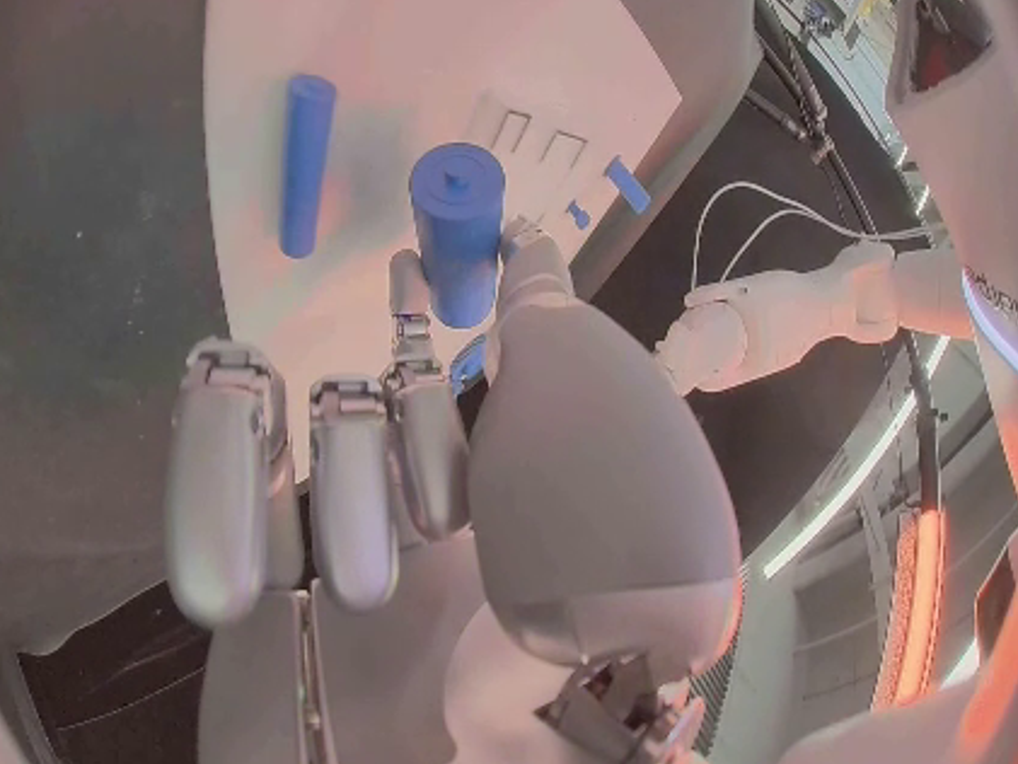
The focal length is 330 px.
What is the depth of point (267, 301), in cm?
12.7
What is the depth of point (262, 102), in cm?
7.2
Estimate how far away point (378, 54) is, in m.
0.087
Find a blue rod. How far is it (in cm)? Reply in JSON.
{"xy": [308, 165], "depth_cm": 8.4}
